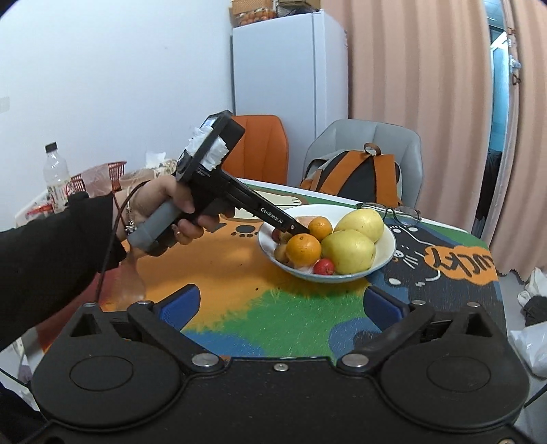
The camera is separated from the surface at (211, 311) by 28.8 cm.
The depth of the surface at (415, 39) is 102.6 cm.
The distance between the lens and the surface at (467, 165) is 117.5 cm.
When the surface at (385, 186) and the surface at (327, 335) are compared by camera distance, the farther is the surface at (385, 186).
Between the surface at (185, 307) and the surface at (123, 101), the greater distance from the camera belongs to the surface at (123, 101).
